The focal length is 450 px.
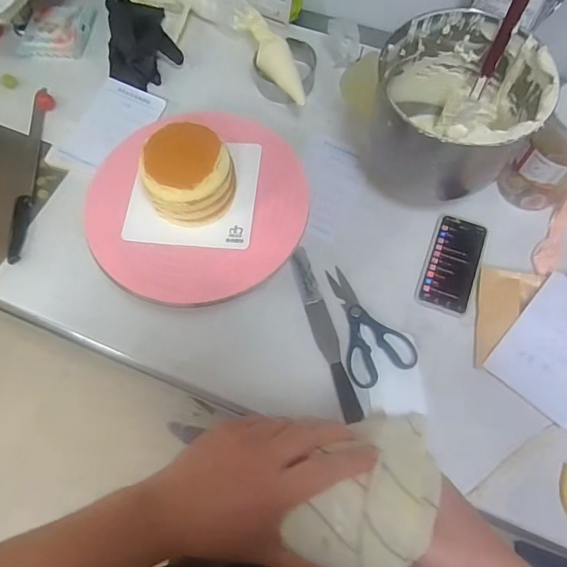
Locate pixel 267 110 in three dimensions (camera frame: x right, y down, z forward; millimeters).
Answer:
(-30, -317, 821)

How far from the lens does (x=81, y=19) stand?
0.867 meters

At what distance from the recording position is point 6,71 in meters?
0.857

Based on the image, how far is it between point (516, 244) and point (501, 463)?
1.086 ft

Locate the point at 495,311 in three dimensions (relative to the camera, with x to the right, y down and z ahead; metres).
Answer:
(0.311, 0.042, 0.657)

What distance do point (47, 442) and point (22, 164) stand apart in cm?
106.2

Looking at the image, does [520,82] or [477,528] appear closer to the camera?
[477,528]

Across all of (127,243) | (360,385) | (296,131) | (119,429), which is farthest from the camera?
(119,429)

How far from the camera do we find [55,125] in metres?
0.813

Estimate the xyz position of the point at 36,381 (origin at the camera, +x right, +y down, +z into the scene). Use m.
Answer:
(-0.856, 0.341, 1.556)

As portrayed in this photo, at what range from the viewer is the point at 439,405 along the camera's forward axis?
2.008 feet

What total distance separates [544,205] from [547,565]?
732mm

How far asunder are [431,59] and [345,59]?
0.192 meters

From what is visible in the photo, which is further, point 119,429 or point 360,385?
point 119,429

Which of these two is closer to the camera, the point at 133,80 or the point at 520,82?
the point at 520,82

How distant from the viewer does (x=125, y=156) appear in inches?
23.24

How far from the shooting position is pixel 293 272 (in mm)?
698

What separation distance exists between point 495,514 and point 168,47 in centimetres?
91.4

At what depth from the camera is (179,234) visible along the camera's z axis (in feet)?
1.877

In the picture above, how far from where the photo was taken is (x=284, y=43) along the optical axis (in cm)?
78.3

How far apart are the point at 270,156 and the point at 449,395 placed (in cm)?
41.0

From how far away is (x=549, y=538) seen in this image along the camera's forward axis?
1.834ft

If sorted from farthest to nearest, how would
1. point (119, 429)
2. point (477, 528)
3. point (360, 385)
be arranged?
point (119, 429) → point (360, 385) → point (477, 528)
